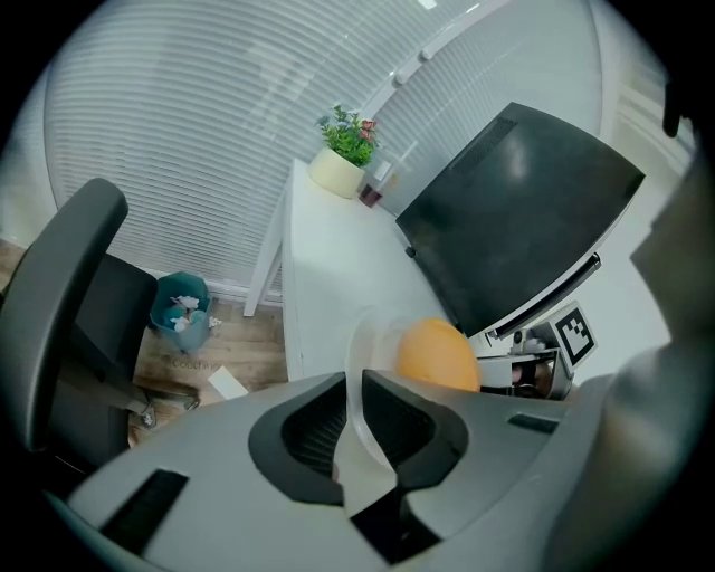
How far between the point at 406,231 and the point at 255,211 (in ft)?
1.56

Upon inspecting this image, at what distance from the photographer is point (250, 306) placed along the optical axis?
750 millimetres

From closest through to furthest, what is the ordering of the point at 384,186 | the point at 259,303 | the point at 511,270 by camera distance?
1. the point at 511,270
2. the point at 384,186
3. the point at 259,303

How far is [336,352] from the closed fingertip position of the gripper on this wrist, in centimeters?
3.0

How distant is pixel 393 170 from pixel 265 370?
931 millimetres

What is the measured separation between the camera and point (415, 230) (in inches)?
15.06

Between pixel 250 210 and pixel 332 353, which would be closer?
pixel 332 353

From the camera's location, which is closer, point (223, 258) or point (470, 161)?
point (470, 161)

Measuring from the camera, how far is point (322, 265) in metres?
0.18

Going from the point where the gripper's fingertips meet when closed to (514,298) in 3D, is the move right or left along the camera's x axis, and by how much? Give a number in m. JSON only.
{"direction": "right", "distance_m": 0.238}

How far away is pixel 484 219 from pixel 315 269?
0.31 meters

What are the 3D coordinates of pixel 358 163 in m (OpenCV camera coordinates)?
(0.002, -0.282, 0.336)

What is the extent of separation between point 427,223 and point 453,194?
87mm

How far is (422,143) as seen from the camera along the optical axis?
421mm

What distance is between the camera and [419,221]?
0.38 metres

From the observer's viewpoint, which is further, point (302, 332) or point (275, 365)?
point (275, 365)

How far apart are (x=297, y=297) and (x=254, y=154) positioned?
0.48m

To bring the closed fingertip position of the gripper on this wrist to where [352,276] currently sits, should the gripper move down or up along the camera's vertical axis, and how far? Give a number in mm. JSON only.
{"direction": "up", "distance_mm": 65}

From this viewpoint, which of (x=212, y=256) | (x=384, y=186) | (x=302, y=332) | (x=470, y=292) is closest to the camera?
(x=302, y=332)

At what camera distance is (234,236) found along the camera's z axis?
1.700 ft

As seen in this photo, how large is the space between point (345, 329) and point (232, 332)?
82.2 centimetres

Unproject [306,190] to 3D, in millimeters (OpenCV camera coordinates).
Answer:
(-93, -176, 277)

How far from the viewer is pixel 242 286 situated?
72.0 cm

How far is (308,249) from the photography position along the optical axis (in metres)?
0.18

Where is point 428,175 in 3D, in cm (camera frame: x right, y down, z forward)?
(26.0, -40.5, 52.5)

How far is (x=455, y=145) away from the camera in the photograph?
0.44 meters

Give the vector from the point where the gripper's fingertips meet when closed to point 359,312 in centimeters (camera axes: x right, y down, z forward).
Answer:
(-0.6, -2.7, 6.1)
